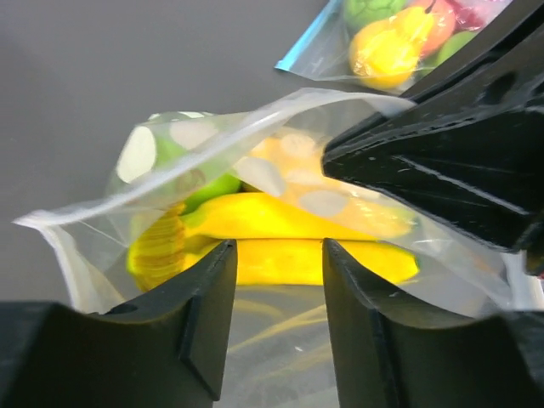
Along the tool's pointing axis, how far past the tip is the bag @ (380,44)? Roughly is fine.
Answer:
26 centimetres
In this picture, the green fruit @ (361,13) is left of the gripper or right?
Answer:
right
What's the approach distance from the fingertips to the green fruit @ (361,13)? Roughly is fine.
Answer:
32 centimetres
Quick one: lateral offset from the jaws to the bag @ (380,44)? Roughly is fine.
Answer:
right by 10 centimetres
